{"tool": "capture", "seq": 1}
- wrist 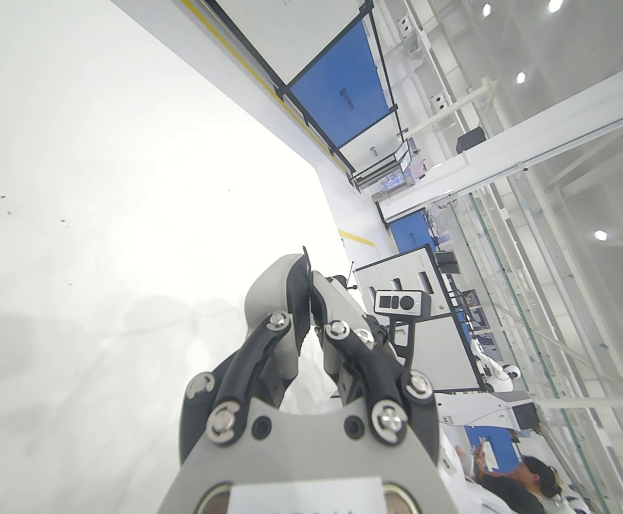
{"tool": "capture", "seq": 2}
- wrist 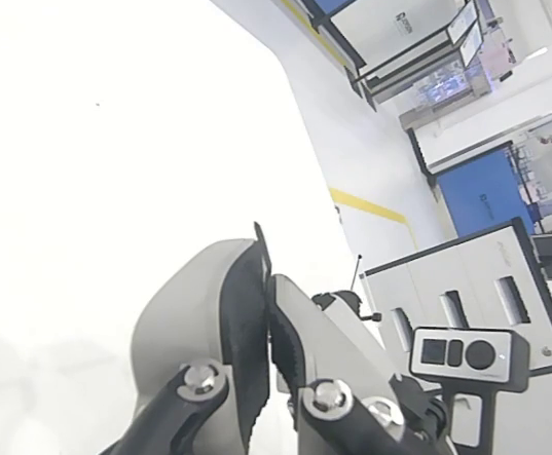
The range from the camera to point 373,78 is three hundred eighty-eight centimetres.
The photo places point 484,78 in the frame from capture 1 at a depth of three hundred thirty-nine centimetres.
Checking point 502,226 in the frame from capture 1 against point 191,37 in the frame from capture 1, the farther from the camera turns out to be point 502,226 in the frame from capture 1.
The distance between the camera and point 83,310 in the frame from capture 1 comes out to sixteen centimetres.
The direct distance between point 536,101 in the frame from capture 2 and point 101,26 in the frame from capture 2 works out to three hundred seventy-one centimetres.
